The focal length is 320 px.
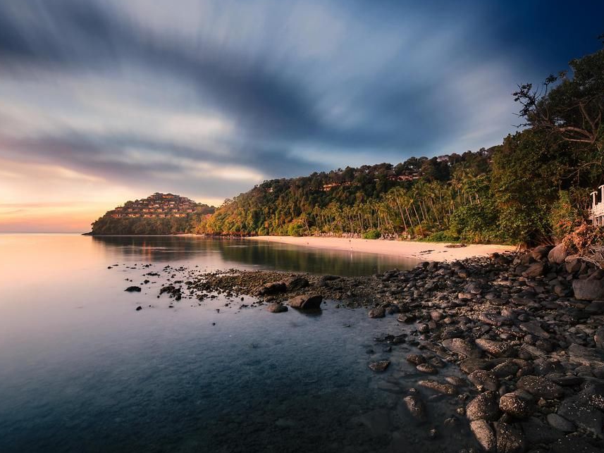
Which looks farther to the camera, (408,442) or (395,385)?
(395,385)

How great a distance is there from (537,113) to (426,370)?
27.1 metres

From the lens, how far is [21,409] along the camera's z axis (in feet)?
27.8

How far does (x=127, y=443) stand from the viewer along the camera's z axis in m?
6.82

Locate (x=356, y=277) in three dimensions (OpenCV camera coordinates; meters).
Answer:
(4.48, 4.23, 26.60)

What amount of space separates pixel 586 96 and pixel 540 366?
24090mm

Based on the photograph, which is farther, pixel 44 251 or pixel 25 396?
pixel 44 251

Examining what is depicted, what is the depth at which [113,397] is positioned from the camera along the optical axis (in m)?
8.82

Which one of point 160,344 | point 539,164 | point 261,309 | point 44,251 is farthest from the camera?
point 44,251

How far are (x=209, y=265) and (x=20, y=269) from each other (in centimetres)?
2353

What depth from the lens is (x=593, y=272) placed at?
56.1ft

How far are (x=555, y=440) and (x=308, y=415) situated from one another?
4.71 m

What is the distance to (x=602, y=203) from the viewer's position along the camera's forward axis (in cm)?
2370

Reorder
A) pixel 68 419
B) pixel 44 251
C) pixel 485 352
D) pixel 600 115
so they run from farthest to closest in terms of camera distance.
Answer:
pixel 44 251, pixel 600 115, pixel 485 352, pixel 68 419

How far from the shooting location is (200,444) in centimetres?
667

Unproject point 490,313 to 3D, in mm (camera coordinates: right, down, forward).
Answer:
(7894, 3665, 13453)

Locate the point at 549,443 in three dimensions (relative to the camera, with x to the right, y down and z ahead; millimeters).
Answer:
(4358, 3822, 5653)

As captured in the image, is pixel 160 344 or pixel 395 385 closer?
pixel 395 385

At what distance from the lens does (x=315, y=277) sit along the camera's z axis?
85.4 ft

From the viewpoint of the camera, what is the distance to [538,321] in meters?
12.1

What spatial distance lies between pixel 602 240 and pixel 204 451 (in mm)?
25437

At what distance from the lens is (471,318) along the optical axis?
13301mm

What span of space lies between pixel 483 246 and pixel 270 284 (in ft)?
110
